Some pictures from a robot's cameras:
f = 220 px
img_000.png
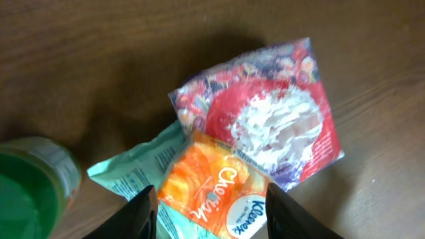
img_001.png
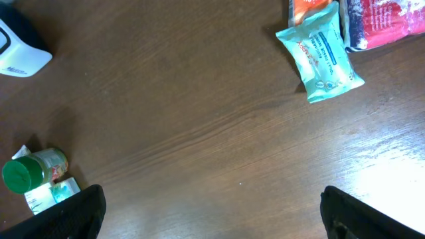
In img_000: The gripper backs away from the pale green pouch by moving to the right.
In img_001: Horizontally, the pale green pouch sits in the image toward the right.
